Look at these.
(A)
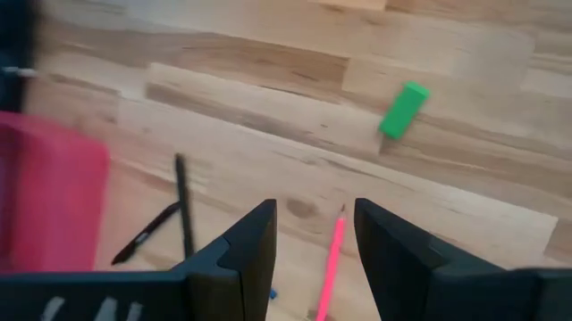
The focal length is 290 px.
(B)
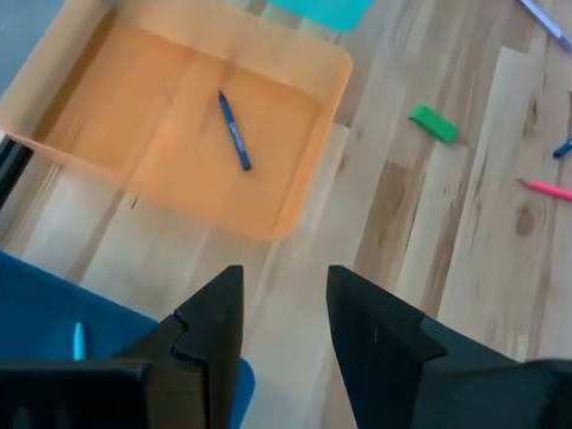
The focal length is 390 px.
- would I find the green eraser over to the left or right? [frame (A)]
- Right.
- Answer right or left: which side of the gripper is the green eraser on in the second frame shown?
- Right.
